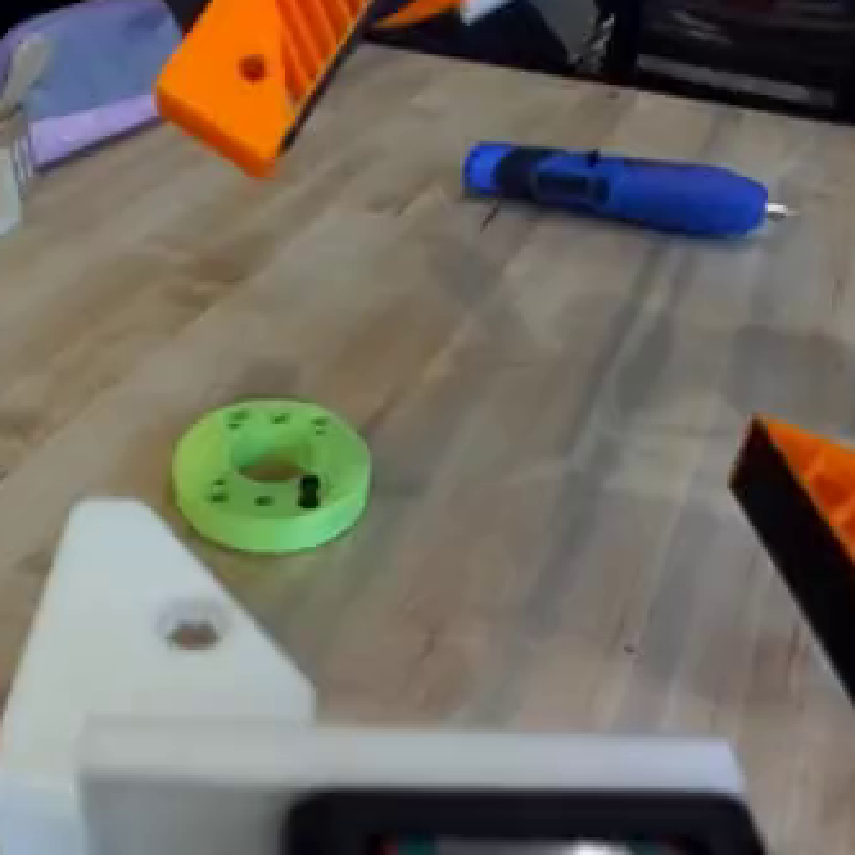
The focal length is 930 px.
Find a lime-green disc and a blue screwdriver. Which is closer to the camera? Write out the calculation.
Lime-green disc: pixel (273, 460), depth ≈ 44.3 cm
Blue screwdriver: pixel (666, 196), depth ≈ 64.8 cm
Compare the depths: 44.3 < 64.8
Closer: lime-green disc
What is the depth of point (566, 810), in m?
0.077
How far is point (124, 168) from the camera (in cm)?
74.3
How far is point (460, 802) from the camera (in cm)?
7.8
